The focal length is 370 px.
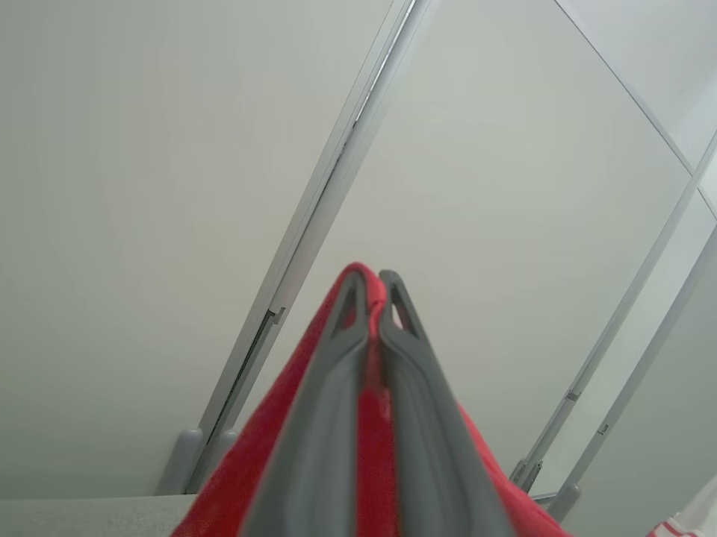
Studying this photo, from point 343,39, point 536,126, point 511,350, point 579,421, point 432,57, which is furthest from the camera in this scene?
point 579,421

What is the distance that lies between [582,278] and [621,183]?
28.0cm

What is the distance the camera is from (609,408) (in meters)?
1.228

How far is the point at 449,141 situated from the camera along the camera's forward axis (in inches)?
26.66

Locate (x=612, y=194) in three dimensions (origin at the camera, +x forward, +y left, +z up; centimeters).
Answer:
(93.0, -69.0, 20.1)

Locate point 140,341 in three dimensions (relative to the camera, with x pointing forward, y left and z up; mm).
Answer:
(577, 337, -113)

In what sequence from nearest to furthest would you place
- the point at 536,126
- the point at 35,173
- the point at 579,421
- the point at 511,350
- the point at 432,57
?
the point at 35,173 → the point at 432,57 → the point at 536,126 → the point at 511,350 → the point at 579,421

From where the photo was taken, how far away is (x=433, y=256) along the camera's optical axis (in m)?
0.754

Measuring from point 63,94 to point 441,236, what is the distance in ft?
2.067

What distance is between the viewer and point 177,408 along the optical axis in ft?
2.095

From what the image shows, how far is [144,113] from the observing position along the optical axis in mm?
483

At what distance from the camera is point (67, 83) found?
439 mm

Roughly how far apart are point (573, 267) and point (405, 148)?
62.7 centimetres

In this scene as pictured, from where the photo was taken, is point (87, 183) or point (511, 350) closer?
point (87, 183)

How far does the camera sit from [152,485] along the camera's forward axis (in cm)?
66.5

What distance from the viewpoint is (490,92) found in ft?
2.225

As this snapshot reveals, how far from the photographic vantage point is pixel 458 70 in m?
0.637

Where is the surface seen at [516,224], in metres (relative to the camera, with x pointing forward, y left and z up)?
(0.819, -0.366, 0.102)

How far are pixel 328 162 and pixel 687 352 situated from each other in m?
1.199

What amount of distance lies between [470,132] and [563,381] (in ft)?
2.888

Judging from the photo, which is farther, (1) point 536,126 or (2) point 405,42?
(1) point 536,126

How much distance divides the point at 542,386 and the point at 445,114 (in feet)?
2.866

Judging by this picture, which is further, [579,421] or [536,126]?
[579,421]
